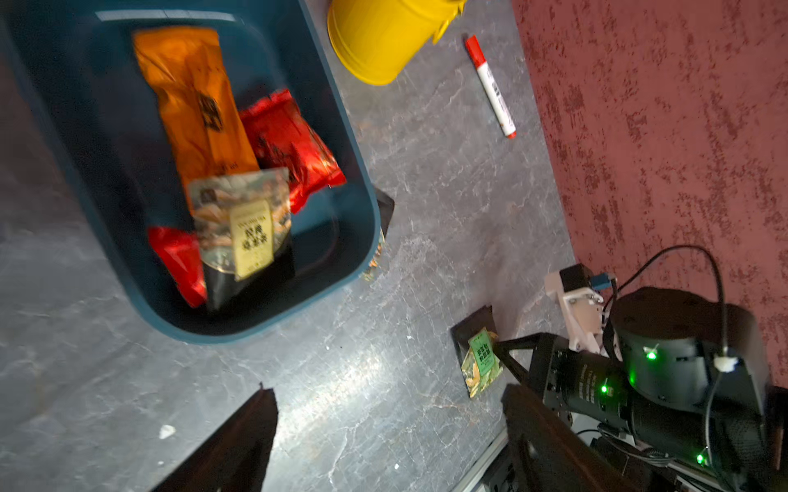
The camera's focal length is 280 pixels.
**Question:** Which way should the orange tea bag near 179,53 be pushed to move it toward the nearest side edge of the photo, left or right?
**Answer:** left

**Question:** Relative to the gripper in the camera image, which side does the red packet near 285,142 leave unoccupied, right or left?
**Answer:** right

